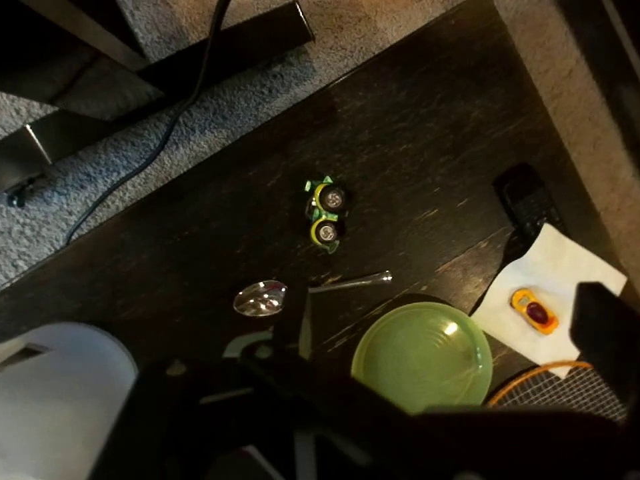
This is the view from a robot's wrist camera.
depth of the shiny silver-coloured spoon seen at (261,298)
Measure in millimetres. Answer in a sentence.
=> The shiny silver-coloured spoon seen at (261,298) sits about 600 mm away.
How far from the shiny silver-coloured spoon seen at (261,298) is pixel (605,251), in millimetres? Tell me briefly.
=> Best guess: 453 mm.
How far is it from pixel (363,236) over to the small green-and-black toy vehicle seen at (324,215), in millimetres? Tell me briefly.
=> About 76 mm.
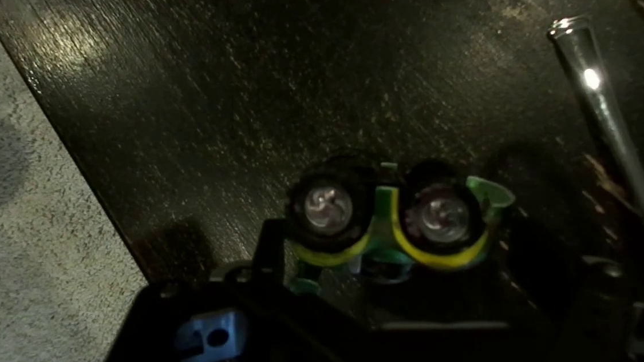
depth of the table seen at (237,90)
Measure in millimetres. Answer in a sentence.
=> The table seen at (237,90) sits about 222 mm away.
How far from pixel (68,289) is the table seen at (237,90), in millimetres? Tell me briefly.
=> Best guess: 625 mm.
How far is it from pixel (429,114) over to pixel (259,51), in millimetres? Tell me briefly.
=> About 95 mm.
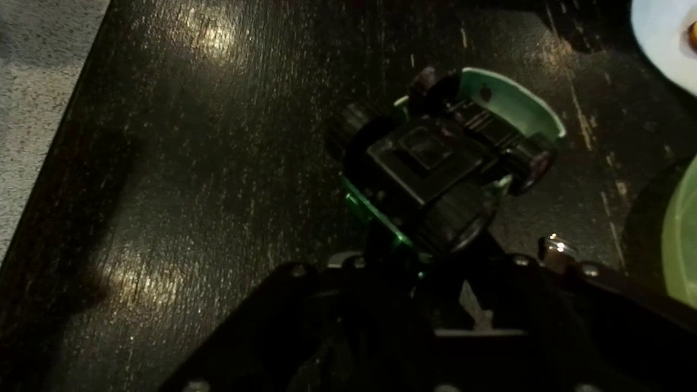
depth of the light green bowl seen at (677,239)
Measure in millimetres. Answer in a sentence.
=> The light green bowl seen at (677,239) sits about 170 mm away.
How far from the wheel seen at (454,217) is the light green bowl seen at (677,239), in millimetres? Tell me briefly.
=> Best guess: 124 mm.
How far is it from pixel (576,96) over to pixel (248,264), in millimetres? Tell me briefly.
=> About 197 mm.
